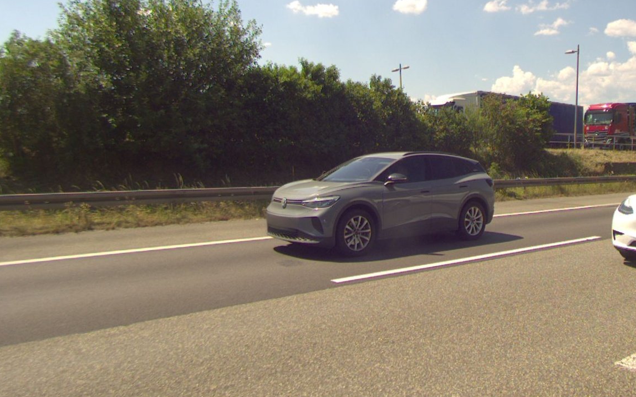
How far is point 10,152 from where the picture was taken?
15.3 meters

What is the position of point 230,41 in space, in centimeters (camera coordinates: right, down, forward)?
(-277, -491, 1803)

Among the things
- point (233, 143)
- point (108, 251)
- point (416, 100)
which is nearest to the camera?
point (108, 251)

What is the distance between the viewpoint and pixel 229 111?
60.1 feet

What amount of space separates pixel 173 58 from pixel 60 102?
16.7 ft

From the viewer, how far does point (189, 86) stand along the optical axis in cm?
1661

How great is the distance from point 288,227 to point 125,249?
2696 millimetres

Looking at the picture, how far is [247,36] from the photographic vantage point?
17209 millimetres

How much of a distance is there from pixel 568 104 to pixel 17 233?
4044cm

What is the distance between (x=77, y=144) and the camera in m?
15.3

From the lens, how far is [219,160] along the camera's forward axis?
18.1 meters

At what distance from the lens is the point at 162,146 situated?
16735 millimetres

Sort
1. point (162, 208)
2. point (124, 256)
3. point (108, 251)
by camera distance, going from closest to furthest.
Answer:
point (124, 256) → point (108, 251) → point (162, 208)

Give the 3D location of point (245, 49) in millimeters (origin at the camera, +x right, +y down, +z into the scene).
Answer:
(-2238, -4564, 17596)

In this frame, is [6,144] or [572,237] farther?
[6,144]

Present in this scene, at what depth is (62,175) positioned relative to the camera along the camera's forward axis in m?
15.7

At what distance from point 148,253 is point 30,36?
27.8 ft

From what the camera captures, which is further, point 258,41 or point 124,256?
point 258,41

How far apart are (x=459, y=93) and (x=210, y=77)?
2191 cm

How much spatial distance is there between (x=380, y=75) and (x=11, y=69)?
476 inches

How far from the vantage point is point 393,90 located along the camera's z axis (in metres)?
21.3

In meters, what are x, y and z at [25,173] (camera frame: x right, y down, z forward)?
(-7.44, -0.66, 15.33)
